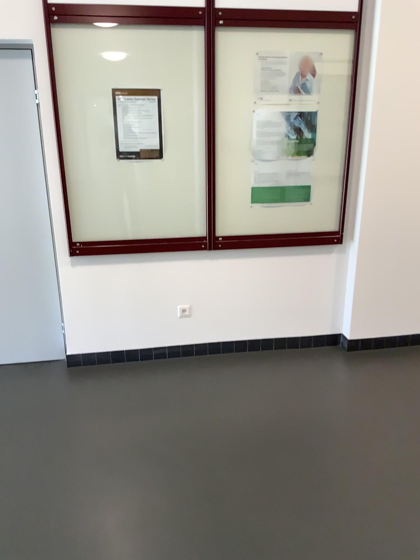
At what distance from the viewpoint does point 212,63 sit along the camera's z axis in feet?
9.06

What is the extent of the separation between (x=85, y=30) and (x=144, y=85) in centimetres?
42

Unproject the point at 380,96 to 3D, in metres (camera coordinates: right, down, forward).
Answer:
(1.07, -1.10, 2.88)

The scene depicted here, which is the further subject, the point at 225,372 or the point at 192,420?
the point at 225,372

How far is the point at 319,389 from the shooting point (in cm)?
289

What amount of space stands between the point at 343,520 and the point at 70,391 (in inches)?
68.8

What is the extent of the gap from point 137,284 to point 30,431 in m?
1.10

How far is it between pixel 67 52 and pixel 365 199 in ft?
6.69

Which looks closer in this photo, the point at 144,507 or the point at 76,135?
the point at 144,507

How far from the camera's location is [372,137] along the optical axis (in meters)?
2.97

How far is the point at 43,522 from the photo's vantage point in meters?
1.93

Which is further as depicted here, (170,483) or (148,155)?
(148,155)

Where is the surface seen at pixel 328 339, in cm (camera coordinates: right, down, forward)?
(89, 49, 346)

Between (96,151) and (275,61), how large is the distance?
1.21 metres

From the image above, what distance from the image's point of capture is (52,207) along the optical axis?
2.88m

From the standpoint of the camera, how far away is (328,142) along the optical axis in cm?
300

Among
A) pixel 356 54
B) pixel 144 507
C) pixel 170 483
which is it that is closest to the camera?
pixel 144 507

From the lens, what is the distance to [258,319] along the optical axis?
131 inches

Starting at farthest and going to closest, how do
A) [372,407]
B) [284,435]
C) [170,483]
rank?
[372,407] > [284,435] > [170,483]

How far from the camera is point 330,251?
3.27 metres

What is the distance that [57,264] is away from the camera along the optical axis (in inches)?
116

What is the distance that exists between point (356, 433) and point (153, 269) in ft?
5.21

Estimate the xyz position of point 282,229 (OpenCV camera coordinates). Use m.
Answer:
(0.49, -0.30, 3.13)
